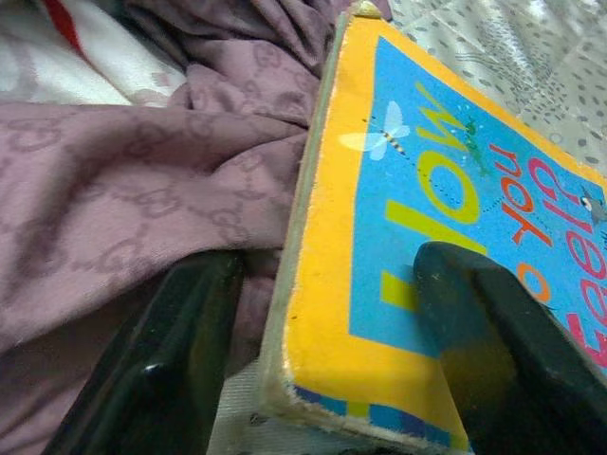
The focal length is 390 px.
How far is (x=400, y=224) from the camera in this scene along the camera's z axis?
0.119 m

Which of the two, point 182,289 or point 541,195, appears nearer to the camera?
point 182,289

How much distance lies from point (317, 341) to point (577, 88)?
12.42 inches

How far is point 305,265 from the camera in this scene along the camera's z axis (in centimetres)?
9.6

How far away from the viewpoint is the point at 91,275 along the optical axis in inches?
2.86

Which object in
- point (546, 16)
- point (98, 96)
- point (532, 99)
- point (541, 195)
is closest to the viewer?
point (98, 96)

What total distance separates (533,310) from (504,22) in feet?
1.081

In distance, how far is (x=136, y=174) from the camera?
0.308 ft

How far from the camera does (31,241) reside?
0.071 metres

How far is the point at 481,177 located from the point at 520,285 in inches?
3.67

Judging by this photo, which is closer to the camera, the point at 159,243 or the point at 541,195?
the point at 159,243

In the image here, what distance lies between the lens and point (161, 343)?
62 mm

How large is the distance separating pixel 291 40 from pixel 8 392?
0.420ft

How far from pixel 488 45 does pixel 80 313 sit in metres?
0.319

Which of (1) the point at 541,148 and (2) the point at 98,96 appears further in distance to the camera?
(1) the point at 541,148

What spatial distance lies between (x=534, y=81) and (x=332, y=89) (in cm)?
21.9

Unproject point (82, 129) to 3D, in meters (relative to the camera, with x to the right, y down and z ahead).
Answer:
(-0.051, -0.022, 0.086)

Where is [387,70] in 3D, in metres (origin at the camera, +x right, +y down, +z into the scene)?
(0.033, -0.065, 0.158)

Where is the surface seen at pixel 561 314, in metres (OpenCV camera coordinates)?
(0.091, 0.031, 0.137)

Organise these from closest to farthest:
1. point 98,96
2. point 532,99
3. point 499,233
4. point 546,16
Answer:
point 98,96, point 499,233, point 532,99, point 546,16

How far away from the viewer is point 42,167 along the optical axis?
7.7 centimetres

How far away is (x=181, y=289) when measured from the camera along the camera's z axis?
0.074 meters

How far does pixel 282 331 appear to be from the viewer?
85mm
